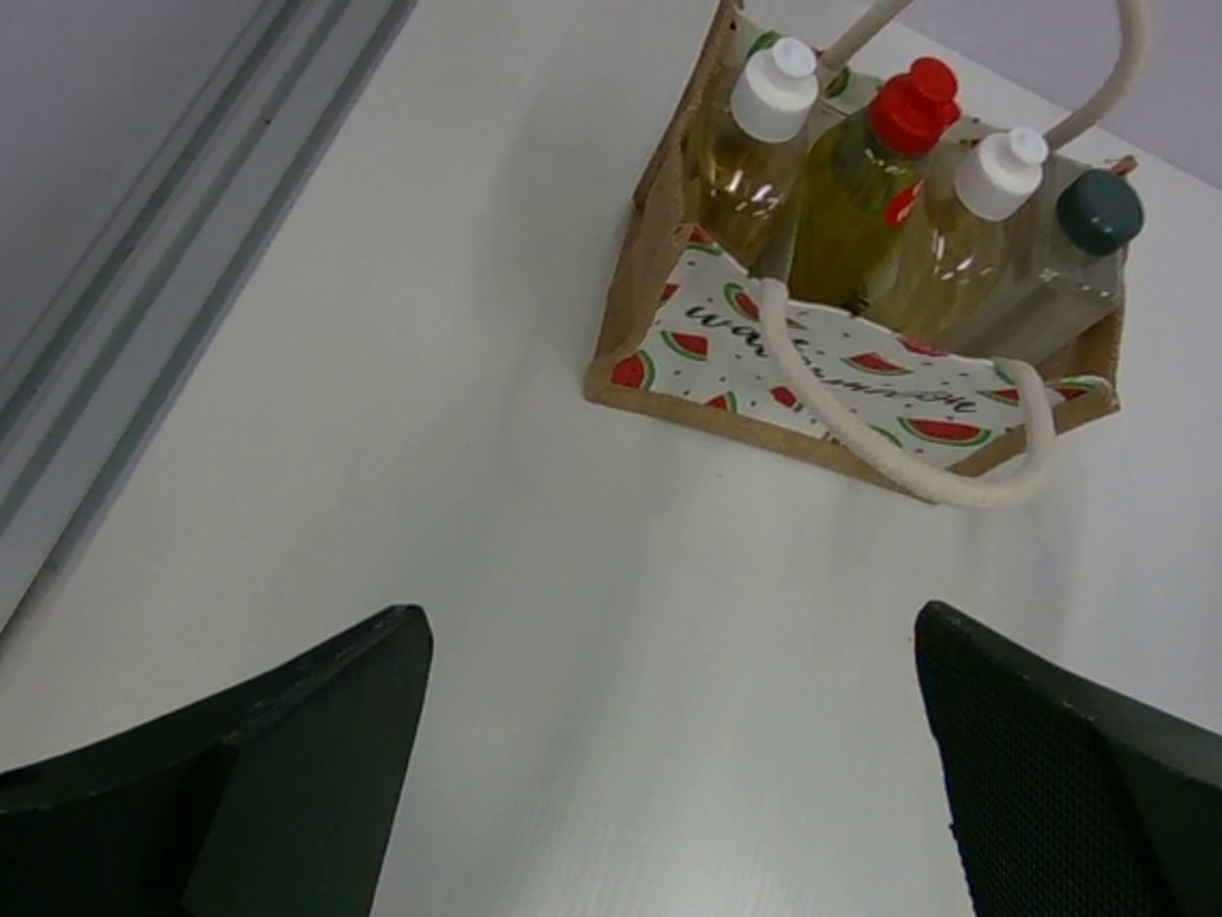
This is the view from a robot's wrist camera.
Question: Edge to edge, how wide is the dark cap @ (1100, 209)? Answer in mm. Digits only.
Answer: 34

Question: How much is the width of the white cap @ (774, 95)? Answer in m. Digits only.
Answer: 0.029

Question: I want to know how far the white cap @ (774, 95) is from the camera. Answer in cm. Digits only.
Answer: 31.9

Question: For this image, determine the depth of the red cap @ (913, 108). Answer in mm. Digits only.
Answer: 314

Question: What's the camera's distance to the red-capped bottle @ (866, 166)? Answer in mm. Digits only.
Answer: 336

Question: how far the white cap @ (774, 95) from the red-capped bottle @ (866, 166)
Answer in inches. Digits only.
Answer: 1.9

